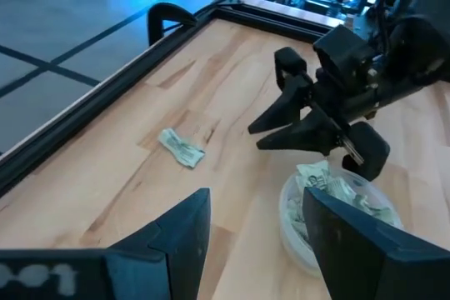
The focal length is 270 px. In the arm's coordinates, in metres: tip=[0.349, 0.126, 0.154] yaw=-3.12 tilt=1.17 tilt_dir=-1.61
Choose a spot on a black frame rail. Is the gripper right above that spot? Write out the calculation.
Black frame rail: at (2, 174)
Where the gripper would land: below the picture
Error right in the picture: about -0.222 m
Error up in the picture: about 0.109 m
Picture right, in the arm's axes = (cos(yaw), sin(yaw)) = (cos(-3.12), sin(-3.12)) = (-1.000, -0.022)
Picture up, in the arm's axes = (-sin(yaw), cos(yaw)) = (0.022, -1.000)
Move = error right * picture right + error up * picture up = -0.222 * (-1.000, -0.022) + 0.109 * (0.022, -1.000) = (0.224, -0.104) m
Goal = tip + move = (0.349, 0.126) + (0.224, -0.104) = (0.573, 0.022) m
Length of the move = sqrt(0.224^2 + (-0.104)^2) = 0.247 m
Lined up (within 0.02 m)? 0.247 >= 0.02, so no
